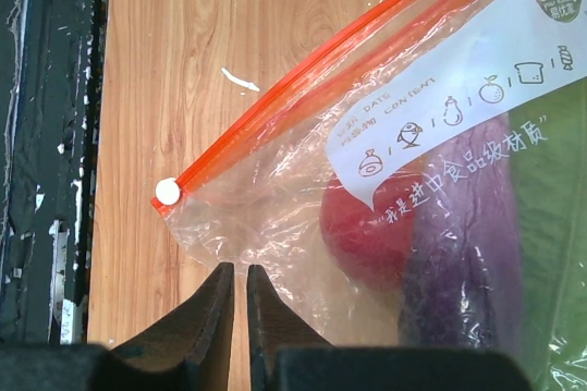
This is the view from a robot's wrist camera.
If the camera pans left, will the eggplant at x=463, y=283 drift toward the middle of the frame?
No.
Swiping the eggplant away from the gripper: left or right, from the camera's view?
Right.
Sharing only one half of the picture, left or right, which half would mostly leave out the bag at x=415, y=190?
Left.
